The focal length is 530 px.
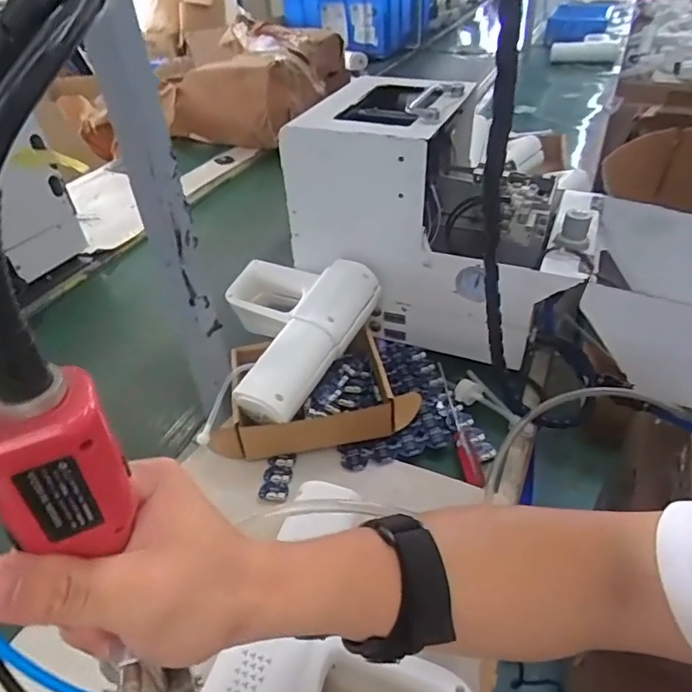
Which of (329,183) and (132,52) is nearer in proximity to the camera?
(132,52)

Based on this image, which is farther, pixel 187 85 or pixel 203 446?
pixel 187 85

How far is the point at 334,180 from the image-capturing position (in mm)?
588

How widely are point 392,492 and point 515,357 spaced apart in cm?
23.2

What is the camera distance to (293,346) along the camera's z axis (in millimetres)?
559

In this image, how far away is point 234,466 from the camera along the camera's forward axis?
556 millimetres

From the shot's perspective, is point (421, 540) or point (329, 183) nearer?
point (421, 540)

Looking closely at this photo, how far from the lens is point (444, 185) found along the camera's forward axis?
65.0cm

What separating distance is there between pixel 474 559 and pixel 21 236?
32.89 inches

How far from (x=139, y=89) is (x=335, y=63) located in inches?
46.81

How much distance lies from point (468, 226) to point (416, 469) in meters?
0.307

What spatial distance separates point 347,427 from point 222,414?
0.506ft

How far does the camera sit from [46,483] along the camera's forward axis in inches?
6.65

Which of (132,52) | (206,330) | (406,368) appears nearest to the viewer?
(132,52)

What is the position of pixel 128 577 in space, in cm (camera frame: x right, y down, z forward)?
(-7.9, 8.4, 19.3)

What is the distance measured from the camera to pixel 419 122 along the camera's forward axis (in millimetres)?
563

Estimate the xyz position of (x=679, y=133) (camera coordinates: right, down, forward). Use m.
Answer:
(1.017, -0.648, 1.628)

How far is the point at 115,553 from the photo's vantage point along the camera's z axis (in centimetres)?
20.1

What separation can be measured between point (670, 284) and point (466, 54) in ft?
6.622

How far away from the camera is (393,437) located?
57.7 centimetres

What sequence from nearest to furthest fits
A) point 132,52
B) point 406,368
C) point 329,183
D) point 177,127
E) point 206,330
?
point 132,52, point 206,330, point 329,183, point 406,368, point 177,127

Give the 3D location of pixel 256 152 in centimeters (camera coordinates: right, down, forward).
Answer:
(-21.5, -46.3, 127.6)

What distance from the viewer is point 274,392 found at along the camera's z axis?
0.525 m
